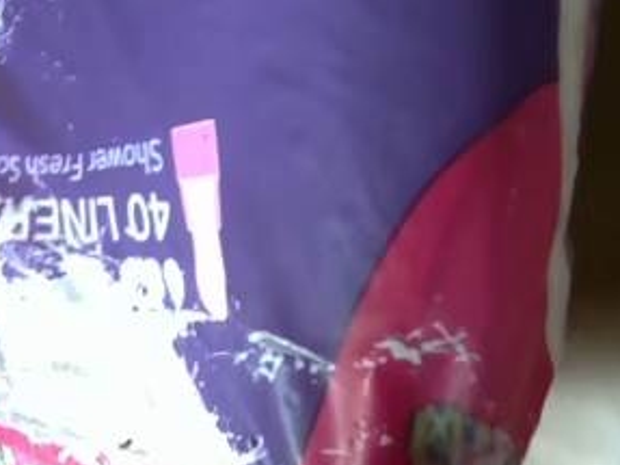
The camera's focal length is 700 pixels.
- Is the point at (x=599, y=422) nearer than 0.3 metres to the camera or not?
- Yes.
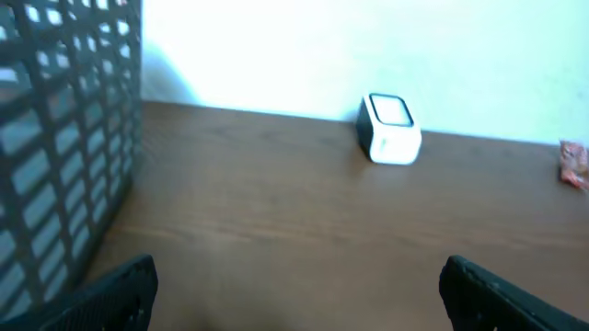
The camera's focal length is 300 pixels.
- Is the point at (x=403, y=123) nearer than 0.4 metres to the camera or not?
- No.
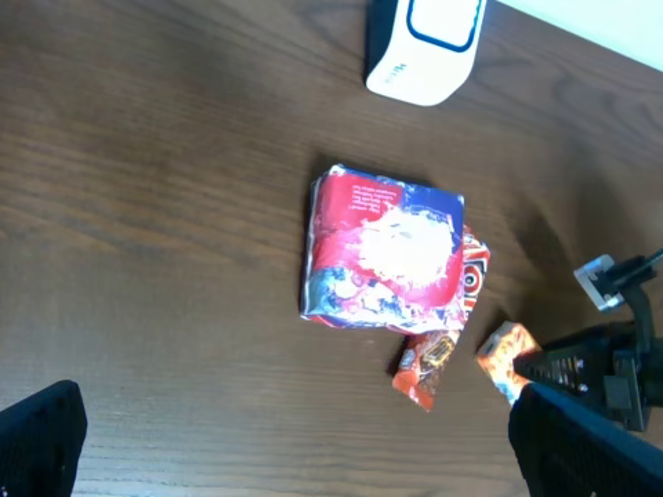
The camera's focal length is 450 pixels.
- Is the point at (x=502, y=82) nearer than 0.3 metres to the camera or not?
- No.
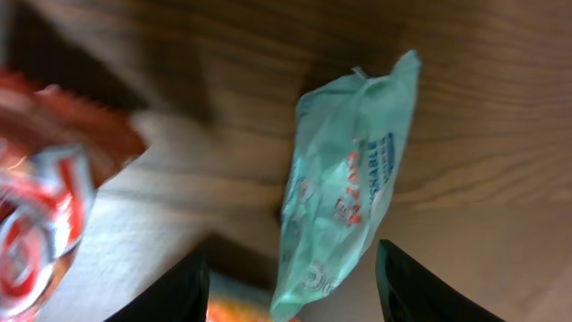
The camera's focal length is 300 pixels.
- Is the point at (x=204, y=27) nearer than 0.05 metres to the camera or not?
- No.
